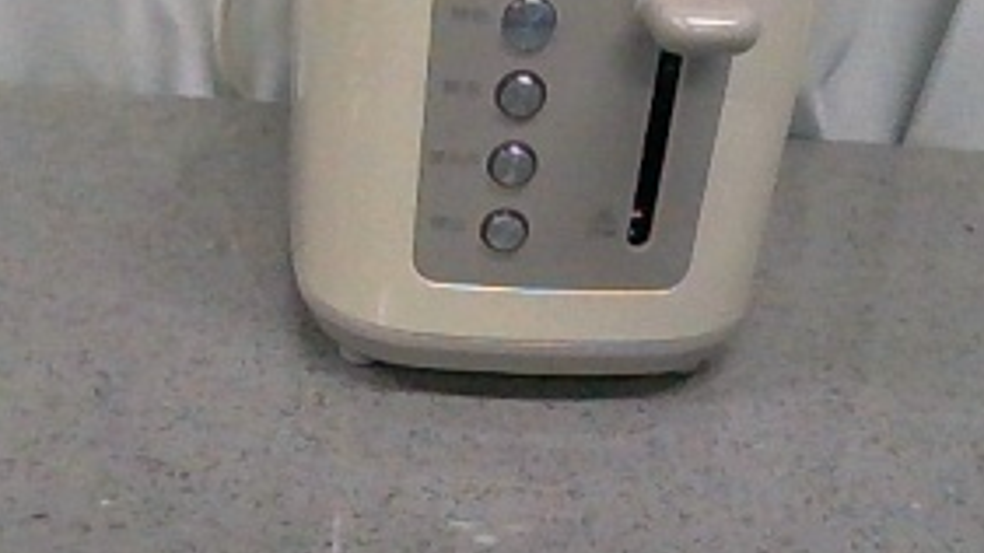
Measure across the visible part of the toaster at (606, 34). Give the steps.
True size: about 14.9 cm
Edge pixels: (299, 16), (803, 46)
Apparent size = sqrt((803 - 299)^2 + (46 - 16)^2) = 505 px
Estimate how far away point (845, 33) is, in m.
0.672
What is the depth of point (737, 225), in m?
0.438
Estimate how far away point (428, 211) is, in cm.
42.1
